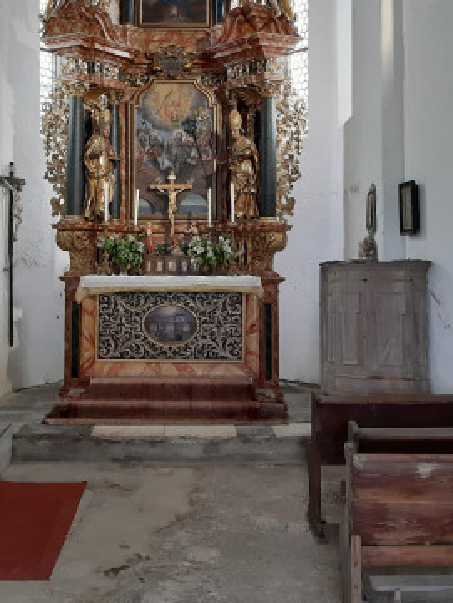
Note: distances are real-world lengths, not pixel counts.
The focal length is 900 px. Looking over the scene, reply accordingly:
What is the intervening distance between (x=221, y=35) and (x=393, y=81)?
2.65 meters

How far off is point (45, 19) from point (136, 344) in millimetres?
3954

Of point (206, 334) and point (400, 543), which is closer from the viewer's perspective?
point (400, 543)

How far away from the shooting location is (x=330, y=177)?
1164 centimetres

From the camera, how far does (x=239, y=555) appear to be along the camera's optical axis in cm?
540

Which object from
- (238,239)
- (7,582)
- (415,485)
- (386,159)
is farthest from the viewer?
(238,239)

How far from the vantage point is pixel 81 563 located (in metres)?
5.19

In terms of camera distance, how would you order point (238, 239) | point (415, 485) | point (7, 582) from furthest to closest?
1. point (238, 239)
2. point (7, 582)
3. point (415, 485)

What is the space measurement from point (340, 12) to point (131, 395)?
5.51m

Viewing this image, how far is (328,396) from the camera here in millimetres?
5773

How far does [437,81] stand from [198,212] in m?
3.99

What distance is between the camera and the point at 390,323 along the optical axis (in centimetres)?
744

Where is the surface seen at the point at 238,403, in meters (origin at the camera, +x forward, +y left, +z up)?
(9.15, -0.11, -1.00)

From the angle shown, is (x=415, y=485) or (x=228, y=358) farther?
(x=228, y=358)

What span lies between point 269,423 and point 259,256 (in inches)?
96.1

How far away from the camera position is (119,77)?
10420mm

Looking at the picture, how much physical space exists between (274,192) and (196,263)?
127cm

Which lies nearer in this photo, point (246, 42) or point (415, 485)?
point (415, 485)

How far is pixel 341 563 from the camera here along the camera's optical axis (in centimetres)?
467

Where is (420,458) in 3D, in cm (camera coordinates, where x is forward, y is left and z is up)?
(386, -80, -64)

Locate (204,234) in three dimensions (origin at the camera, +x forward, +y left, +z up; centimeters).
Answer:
(1056, 26, 79)

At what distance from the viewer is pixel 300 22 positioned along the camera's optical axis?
11.8 m

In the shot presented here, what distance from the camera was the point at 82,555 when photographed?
533 cm
